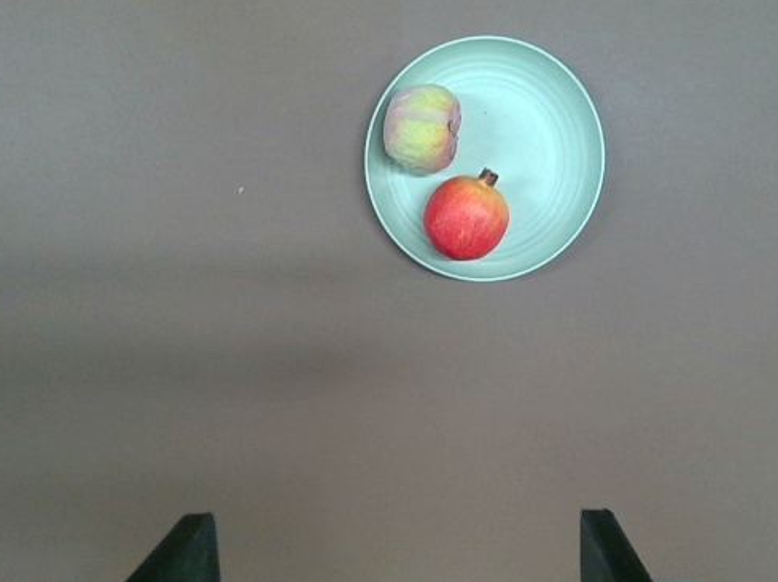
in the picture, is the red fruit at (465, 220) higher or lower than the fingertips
Higher
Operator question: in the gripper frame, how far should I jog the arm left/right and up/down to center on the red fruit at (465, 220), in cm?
Right by 3.7 centimetres; up by 8.4 centimetres
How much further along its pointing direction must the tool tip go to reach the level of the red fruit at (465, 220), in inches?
15.2 inches
